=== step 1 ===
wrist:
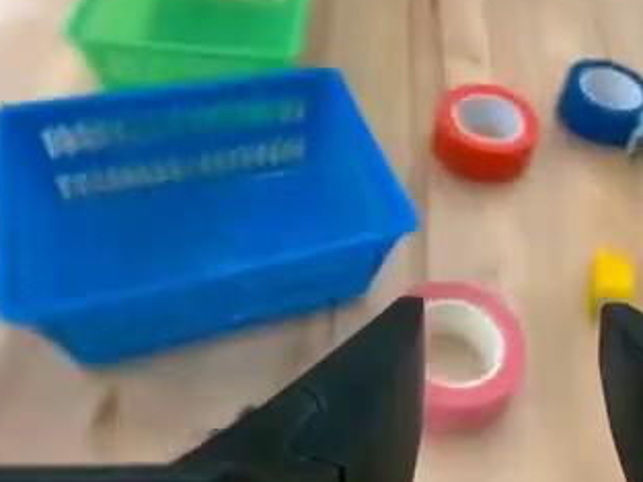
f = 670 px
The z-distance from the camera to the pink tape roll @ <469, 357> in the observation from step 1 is 30 cm.
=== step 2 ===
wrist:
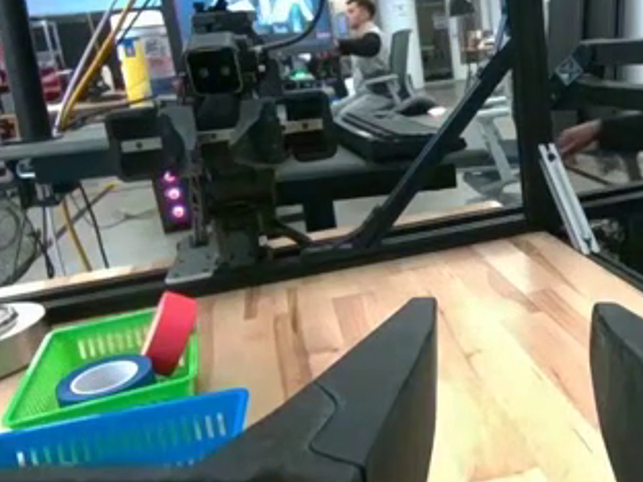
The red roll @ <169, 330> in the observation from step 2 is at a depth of 53 cm.
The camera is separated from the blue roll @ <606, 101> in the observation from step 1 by 39 cm.
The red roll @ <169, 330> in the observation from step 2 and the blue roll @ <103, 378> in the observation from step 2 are 5 cm apart.
